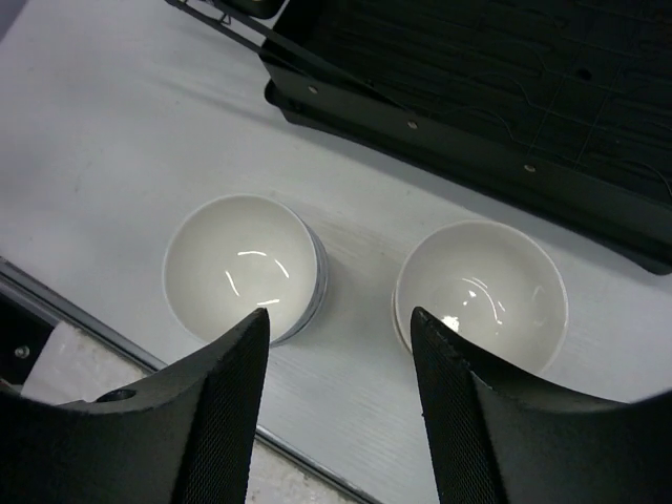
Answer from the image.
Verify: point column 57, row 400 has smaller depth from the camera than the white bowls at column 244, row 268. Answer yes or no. no
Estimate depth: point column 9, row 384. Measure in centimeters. That's 44.3 centimeters.
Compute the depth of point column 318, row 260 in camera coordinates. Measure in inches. Estimated at 12.1 inches.
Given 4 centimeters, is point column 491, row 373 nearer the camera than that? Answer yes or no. no
